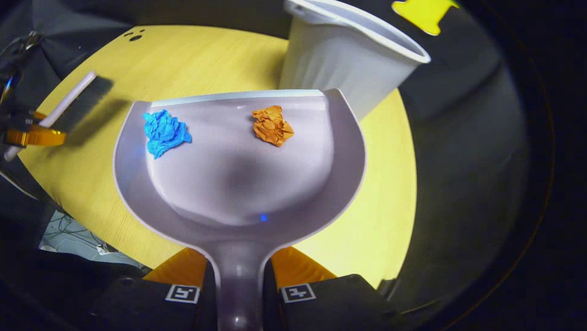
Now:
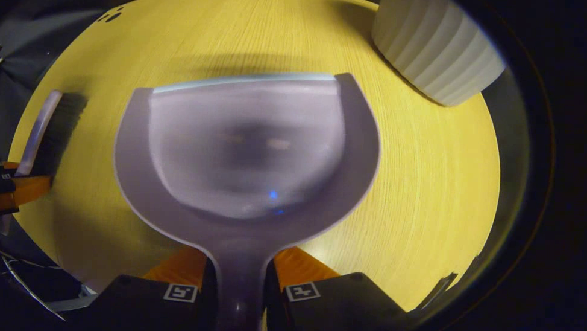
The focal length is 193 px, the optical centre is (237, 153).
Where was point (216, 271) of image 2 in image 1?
on the gripper
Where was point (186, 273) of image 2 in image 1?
on the gripper
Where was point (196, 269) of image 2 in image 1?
on the gripper
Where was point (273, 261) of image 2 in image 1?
on the gripper
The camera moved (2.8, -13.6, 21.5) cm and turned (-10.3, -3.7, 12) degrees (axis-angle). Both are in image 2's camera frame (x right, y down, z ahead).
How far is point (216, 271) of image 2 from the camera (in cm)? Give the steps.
In image 1: it moves with the camera, so can't triangulate
Depth by eye ≈ 9.0 cm
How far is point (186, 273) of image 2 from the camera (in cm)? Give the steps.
In image 1: it moves with the camera, so can't triangulate
Depth by eye ≈ 8.6 cm
